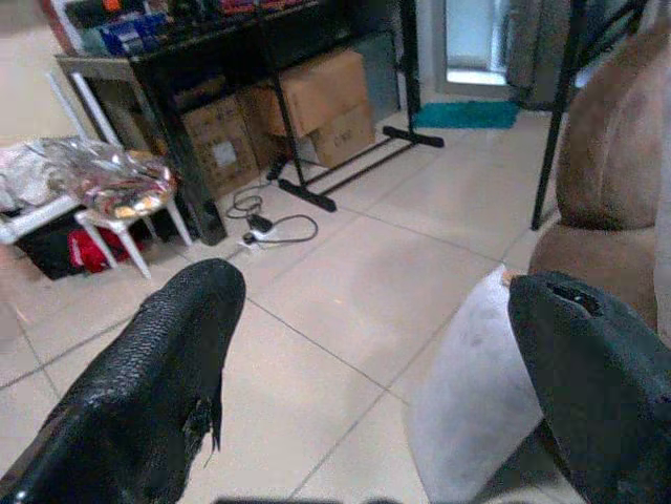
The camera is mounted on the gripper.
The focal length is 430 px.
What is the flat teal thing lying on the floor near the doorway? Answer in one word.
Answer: Mat
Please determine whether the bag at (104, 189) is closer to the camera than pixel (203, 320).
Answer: no
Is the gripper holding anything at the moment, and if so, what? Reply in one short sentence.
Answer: The gripper isn't holding anything.
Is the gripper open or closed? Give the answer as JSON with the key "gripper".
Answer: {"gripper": "open"}
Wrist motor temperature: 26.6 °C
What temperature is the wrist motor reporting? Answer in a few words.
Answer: 26.6 °C
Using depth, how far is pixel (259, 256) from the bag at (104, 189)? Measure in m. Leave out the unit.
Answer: 0.53
